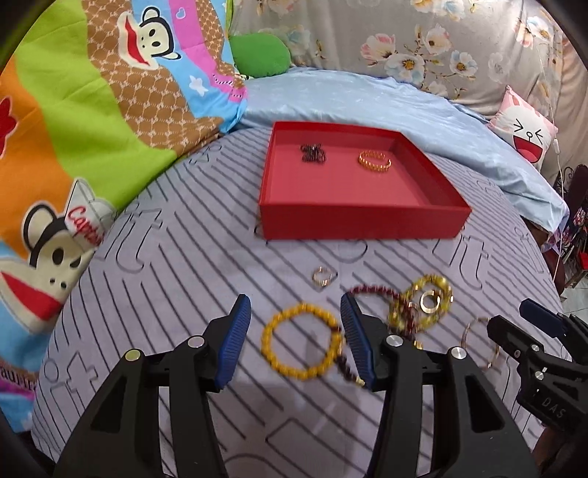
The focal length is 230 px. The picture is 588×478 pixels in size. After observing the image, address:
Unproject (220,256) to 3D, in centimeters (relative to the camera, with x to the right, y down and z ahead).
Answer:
(-7.3, 1.7, 21.6)

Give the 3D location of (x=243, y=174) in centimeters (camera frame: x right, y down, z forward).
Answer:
(-7.3, -9.4, 31.6)

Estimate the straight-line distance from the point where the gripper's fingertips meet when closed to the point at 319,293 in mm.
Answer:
69

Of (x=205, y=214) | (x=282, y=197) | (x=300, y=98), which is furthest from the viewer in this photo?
(x=300, y=98)

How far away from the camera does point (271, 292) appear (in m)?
0.19

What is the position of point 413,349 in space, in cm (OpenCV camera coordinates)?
(4.4, 4.0, 6.7)

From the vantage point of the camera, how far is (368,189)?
11.75 inches

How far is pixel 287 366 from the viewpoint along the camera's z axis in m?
0.15

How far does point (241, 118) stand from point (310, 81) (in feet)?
1.56

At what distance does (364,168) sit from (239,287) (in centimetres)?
26.7

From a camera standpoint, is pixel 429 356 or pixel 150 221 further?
pixel 150 221

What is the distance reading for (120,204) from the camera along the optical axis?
236 millimetres

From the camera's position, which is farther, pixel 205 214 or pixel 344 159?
pixel 344 159

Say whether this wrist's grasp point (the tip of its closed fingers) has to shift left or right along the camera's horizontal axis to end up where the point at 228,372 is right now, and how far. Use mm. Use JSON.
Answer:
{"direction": "left", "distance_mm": 24}

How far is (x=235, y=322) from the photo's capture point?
91 millimetres

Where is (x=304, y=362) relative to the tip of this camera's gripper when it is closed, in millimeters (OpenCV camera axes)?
(8, 59, 22)

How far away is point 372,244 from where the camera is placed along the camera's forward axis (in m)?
0.23

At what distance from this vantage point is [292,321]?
17.6cm

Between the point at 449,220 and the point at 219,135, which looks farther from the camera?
the point at 219,135

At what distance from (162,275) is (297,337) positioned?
0.14 meters

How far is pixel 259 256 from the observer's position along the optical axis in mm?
217

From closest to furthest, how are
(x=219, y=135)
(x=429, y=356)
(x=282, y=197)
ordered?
(x=429, y=356) < (x=282, y=197) < (x=219, y=135)

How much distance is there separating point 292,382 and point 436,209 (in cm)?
20.8

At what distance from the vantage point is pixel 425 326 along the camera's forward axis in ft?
0.55

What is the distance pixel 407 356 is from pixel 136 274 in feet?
0.79

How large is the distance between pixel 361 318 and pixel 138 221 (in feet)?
0.88

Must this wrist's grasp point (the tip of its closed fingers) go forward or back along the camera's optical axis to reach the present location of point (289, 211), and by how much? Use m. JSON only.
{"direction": "forward", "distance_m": 0.069}
